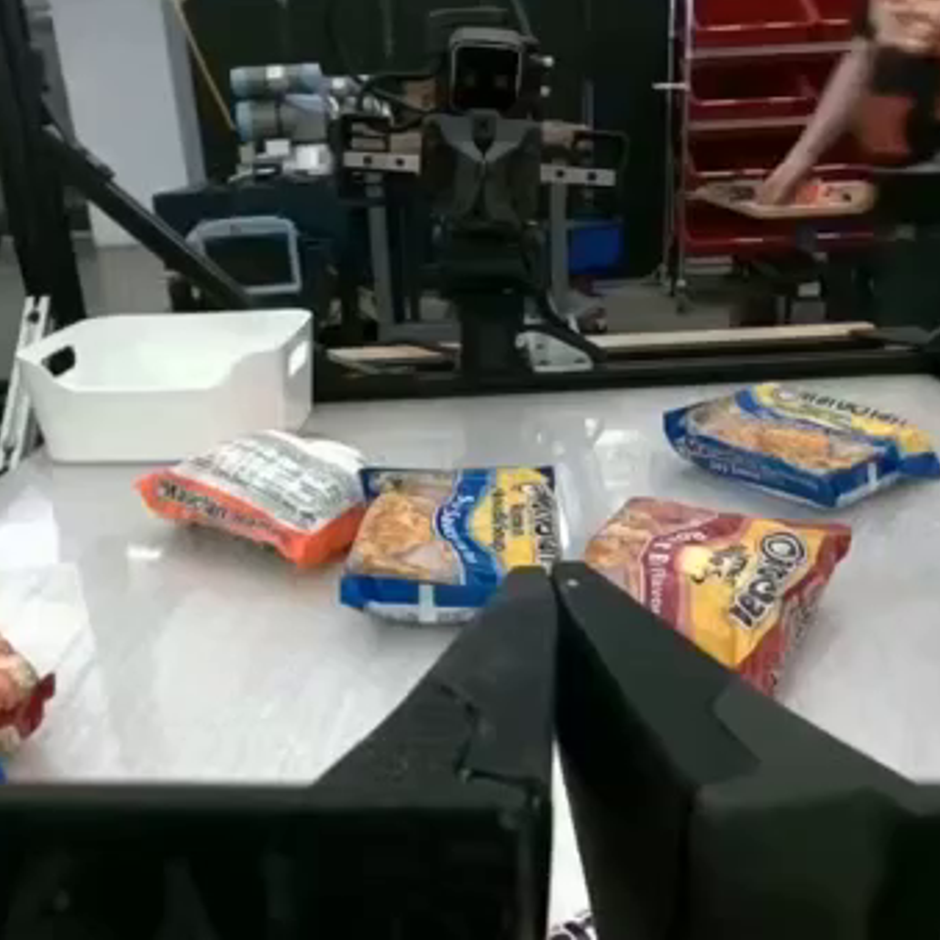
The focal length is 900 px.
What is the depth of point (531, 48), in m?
0.572
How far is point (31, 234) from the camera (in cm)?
70.9
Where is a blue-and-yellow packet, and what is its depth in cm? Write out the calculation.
Pixel: (788, 439)
Endpoints: (678, 409), (923, 479)
Size in pixels = sqrt((923 - 678)^2 + (479 - 409)^2) = 255 px
Actual size ≈ 15.3 cm
Distance from the camera = focal length * actual size / size in pixels = 900 * 15.3 / 255 = 54.0 cm
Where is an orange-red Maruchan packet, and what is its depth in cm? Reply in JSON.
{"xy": [270, 486], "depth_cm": 48.7}
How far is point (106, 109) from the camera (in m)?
4.307
